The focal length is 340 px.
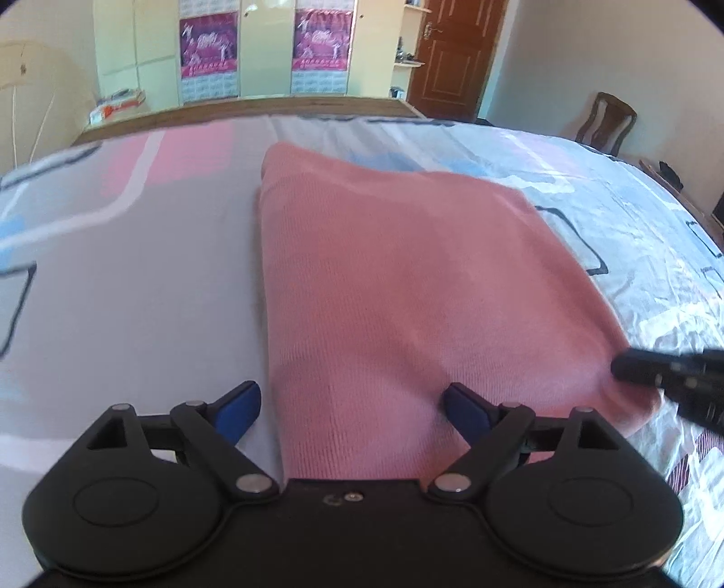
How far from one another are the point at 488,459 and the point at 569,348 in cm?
15.3

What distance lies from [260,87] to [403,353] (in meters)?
2.39

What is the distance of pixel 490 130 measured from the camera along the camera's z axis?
1.623 ft

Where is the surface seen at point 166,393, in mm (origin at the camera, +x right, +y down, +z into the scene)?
(-103, 49, 159)

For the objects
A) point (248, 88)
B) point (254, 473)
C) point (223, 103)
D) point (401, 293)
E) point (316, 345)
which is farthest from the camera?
point (248, 88)

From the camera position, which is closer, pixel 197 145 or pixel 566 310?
pixel 566 310

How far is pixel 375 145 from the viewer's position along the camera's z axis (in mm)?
378

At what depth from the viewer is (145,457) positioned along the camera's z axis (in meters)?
0.06

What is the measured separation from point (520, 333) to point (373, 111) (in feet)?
5.47

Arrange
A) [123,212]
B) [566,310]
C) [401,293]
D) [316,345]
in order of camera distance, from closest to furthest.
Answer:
[316,345]
[401,293]
[566,310]
[123,212]

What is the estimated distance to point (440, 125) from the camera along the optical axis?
1.517 ft

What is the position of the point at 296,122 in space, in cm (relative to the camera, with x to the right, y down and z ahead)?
(-8.0, -24.8, 40.8)

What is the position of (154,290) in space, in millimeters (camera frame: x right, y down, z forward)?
(-138, -9, 203)

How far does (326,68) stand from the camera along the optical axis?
1.91 metres

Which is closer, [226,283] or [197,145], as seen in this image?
[226,283]

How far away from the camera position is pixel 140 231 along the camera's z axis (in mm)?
240

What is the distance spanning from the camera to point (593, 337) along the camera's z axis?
18.6 centimetres

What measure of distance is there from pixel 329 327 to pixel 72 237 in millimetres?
275

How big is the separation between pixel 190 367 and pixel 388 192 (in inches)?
7.03

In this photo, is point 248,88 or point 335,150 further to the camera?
point 248,88

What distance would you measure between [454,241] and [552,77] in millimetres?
3062

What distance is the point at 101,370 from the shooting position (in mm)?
159

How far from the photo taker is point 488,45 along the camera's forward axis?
7.659 feet
